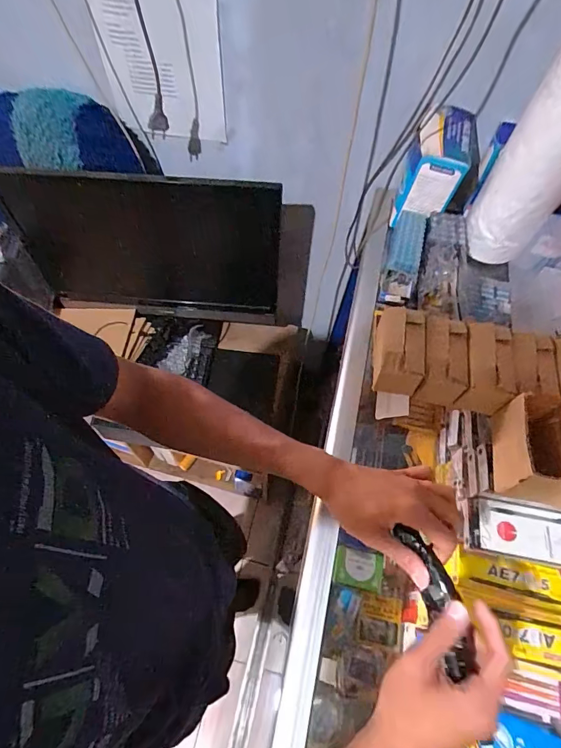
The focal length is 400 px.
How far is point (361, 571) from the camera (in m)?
0.805
